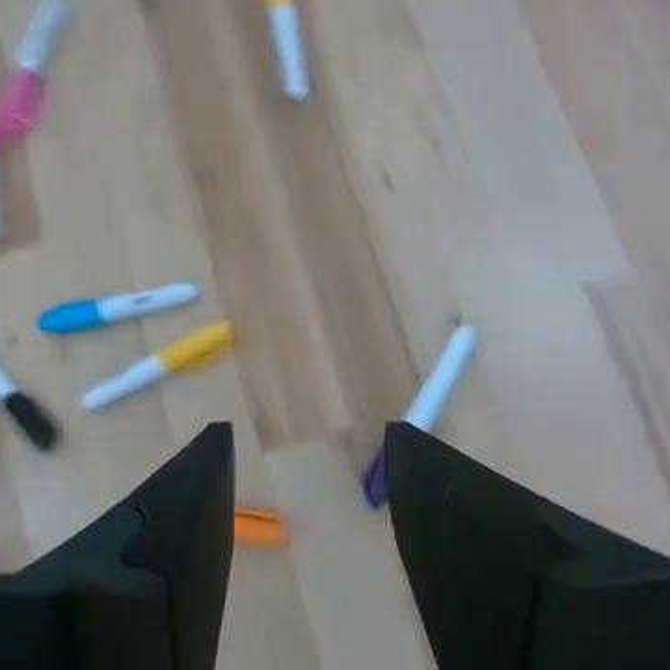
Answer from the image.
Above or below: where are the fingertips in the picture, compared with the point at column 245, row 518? above
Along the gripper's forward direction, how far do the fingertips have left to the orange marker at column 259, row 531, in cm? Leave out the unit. 12.8
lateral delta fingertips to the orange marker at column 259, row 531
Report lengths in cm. left by 0.7
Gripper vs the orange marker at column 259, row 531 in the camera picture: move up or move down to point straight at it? down
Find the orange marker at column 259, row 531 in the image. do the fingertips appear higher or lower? higher
